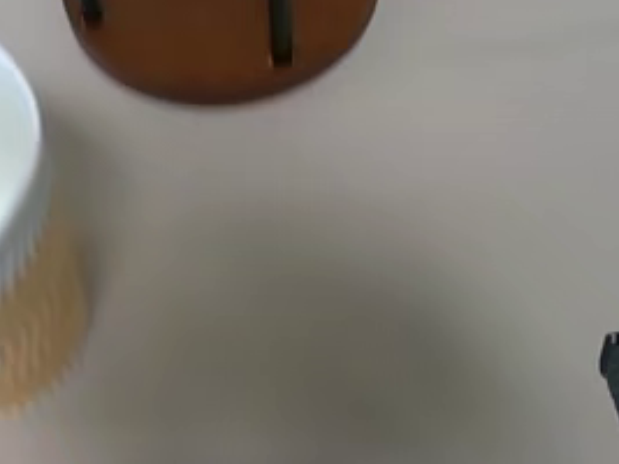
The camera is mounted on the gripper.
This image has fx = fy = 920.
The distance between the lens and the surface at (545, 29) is 30.3 cm.
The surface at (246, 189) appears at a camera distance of 28.0 cm.
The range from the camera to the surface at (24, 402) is 24.2 cm.
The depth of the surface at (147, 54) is 30.1 cm.
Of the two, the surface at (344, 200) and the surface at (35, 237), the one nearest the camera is the surface at (35, 237).
